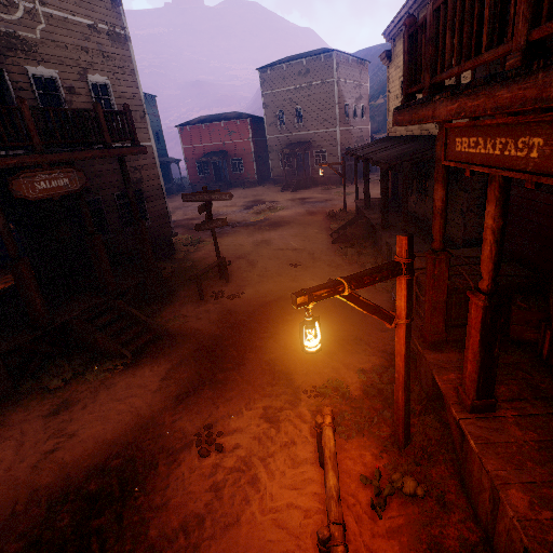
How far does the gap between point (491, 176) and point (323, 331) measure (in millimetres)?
5903

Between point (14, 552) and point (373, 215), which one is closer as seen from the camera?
point (14, 552)

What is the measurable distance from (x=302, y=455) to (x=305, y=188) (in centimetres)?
2974

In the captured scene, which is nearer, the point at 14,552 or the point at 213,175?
the point at 14,552

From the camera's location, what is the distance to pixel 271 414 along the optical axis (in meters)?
6.33

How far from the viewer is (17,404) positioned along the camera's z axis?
24.9ft

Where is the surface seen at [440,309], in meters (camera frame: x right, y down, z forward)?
(2.79, 0.55, 5.72)

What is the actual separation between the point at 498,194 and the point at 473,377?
2287mm

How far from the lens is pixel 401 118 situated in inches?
186

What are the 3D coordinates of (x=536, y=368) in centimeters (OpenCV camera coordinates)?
(394, 139, 502)

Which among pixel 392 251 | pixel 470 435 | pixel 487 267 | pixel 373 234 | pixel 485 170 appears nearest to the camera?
pixel 485 170

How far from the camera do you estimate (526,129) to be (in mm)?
2127

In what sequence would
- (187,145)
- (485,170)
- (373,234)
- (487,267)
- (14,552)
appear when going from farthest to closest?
(187,145)
(373,234)
(14,552)
(487,267)
(485,170)

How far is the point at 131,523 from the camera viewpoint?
4.84m

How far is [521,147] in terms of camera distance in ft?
7.22

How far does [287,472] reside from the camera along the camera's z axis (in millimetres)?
5154

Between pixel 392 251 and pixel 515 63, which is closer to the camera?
pixel 515 63

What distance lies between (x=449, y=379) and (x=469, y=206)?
21.8 ft

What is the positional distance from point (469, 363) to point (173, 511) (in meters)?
4.46

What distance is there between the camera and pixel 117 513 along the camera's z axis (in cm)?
501

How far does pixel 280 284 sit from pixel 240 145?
28710 millimetres

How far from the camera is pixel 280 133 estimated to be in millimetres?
34304

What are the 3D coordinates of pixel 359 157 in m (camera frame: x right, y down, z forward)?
(3.69, -5.32, 15.06)
